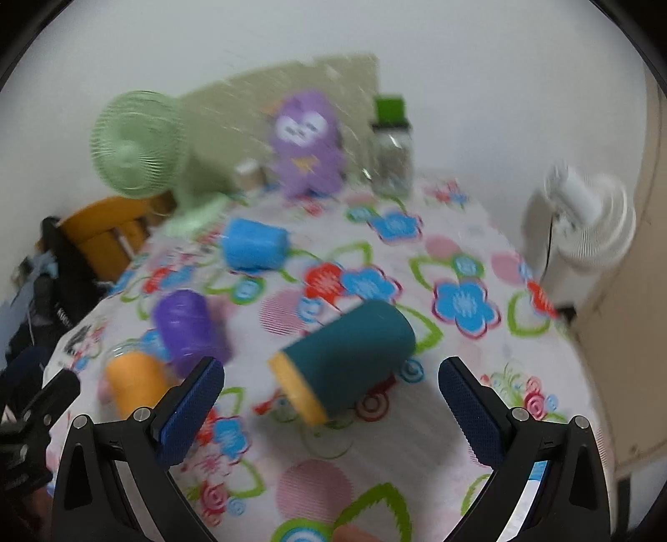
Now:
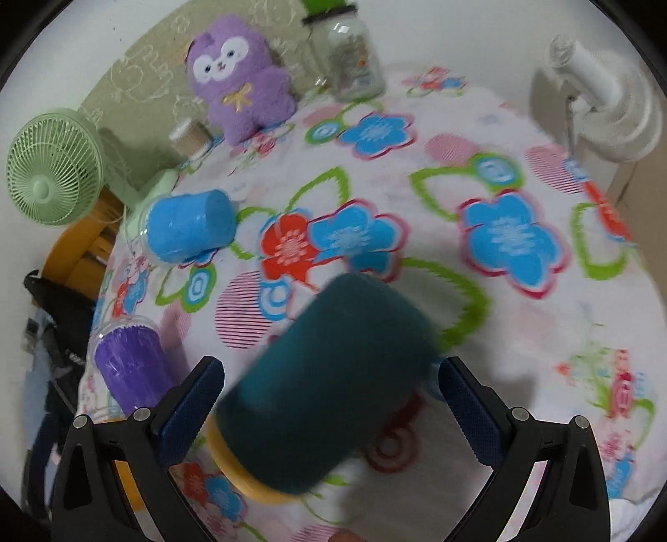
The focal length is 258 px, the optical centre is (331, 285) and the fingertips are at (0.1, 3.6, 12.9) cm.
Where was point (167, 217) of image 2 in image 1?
[246, 233]
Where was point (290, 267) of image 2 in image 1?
[323, 294]
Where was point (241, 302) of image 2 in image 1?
[283, 306]
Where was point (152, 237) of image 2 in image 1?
[228, 242]
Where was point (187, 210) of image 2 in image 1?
[262, 235]
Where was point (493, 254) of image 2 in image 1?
[450, 310]
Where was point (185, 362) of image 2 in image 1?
[224, 336]
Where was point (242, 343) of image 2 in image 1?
[280, 331]
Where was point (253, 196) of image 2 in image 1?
[303, 243]
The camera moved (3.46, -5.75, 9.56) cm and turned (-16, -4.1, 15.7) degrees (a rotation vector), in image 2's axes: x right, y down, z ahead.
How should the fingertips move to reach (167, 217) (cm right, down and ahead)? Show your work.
Match in image 1: (246, 233)
Lens distortion: too large to triangulate
Depth ≈ 18.9 cm
Right of the camera ≈ -14.5 cm
Down from the camera ≈ -6.0 cm
From the fingertips = (right, down, depth) − fingertips = (-14.5, -6.0, 18.9) − (0.1, 3.6, 12.9) = (-14.6, -9.6, 6.0) cm
Between the fingers? no
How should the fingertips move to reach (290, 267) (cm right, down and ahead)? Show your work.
Match in image 1: (323, 294)
Lens distortion: small
With the camera's turn undone = (323, 294) rotated by (16, 4.1, -15.7) degrees = (334, 221)
Disparity in y = 221 − 267 = -46 px
Pixels from centre = 221 − 285 = -64 px
Depth = (focal length × move down − pixels from centre × move ahead) ÷ disparity = (258 × (-5.75) − (-64) × 9.56) ÷ (-46) = (-1483.5 − (-611.84)) ÷ (-46) = -871.66 ÷ (-46) = 18.9 cm
Right of the camera = (x − centre x) × depth ÷ focal length = (290 − 331) × 18.9 ÷ 258 = -3.0 cm
Down from the camera = (y − centre y) × depth ÷ focal length = (267 − 285) × 18.9 ÷ 258 = -1.3 cm
From the fingertips = (right, down, depth) − fingertips = (-3.0, -1.3, 18.9) − (0.1, 3.6, 12.9) = (-3.1, -4.9, 6.0) cm
Between the fingers? no
